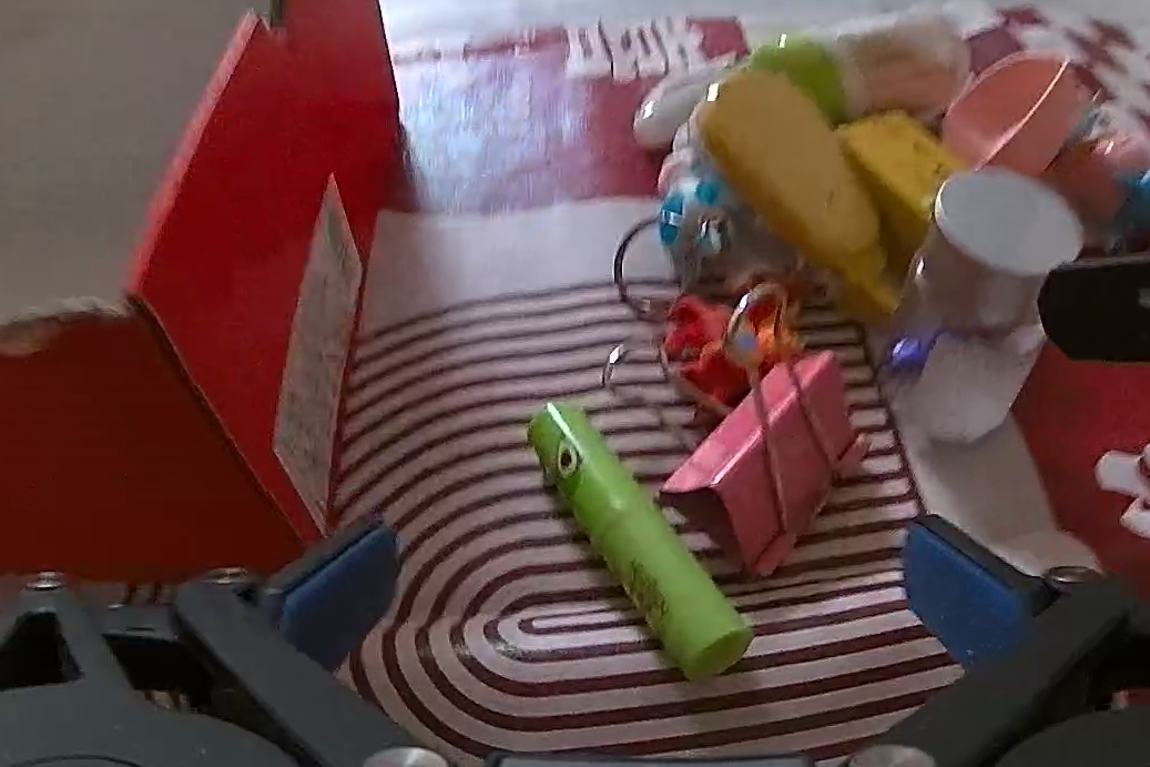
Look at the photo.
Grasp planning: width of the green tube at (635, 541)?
1.7cm
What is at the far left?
It's a red cardboard box or panel with a pale label on it.
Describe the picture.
A robot gripper reaches over a striped surface with a green tube, a pink binder clip and a pile of colourful items, beside a red cardboard box.
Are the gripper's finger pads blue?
Yes, they're blue.
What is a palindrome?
A palindrome is a word or phrase that reads the same forwards and backwards, such as "level".
